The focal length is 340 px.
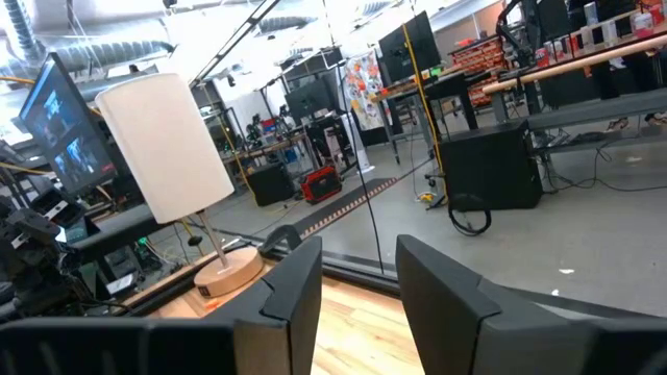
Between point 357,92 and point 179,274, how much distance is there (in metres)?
3.452

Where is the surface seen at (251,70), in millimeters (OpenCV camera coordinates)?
(-1195, -1795, 5085)

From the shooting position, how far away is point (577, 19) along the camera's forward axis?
231.3 centimetres

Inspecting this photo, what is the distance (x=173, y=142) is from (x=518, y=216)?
2.144 meters

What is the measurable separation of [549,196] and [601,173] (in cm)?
41.2

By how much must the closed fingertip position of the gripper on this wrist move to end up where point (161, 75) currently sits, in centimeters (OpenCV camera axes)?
(-30.5, -21.6, 47.3)

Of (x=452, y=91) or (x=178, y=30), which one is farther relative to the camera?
(x=178, y=30)

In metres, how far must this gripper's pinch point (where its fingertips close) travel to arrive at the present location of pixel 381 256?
2.198

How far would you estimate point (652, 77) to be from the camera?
2076 millimetres

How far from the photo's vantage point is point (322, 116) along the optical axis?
4159 mm

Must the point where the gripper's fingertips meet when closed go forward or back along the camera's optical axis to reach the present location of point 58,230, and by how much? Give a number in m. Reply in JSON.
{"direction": "forward", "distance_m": 0.389}

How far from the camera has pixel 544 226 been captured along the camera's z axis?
1.933m

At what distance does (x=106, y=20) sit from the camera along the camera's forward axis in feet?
12.727

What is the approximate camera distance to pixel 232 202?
536.5 centimetres

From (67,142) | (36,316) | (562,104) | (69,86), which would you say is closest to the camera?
(36,316)

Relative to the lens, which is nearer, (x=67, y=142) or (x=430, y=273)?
(x=430, y=273)

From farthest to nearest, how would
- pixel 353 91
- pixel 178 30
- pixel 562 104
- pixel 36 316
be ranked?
pixel 178 30
pixel 353 91
pixel 562 104
pixel 36 316

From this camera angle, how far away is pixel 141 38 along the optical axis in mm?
4327

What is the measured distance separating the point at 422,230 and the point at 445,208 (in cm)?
34.4

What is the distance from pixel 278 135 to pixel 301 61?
44.12 inches

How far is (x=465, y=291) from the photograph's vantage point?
0.069 metres

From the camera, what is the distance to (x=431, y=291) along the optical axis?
0.267ft

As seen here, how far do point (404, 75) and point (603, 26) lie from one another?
1.253 metres

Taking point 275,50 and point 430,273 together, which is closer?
point 430,273

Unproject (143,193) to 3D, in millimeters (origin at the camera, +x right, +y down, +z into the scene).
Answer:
(-339, 7, 608)

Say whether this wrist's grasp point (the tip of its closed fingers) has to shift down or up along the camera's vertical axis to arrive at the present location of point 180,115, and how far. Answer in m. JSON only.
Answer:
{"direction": "up", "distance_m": 0.150}

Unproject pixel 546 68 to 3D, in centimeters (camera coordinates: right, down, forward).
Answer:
(133.6, -75.3, 208.1)
